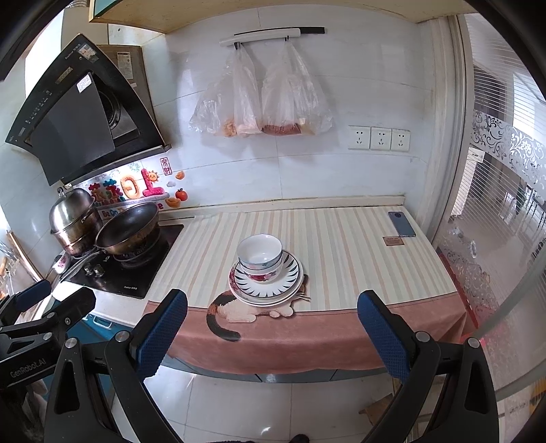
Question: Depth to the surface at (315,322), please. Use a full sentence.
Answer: Measured from the camera, the surface at (315,322) is 0.477 m away.

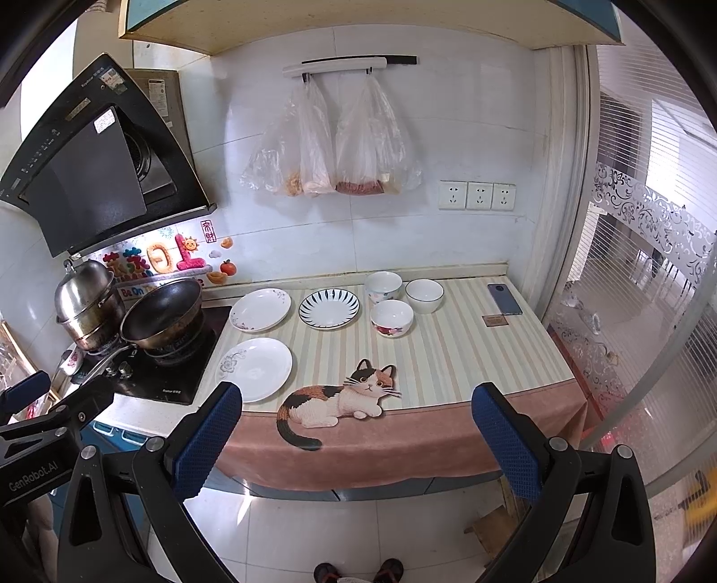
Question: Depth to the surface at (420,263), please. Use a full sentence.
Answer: Measured from the camera, the surface at (420,263) is 0.903 m away.

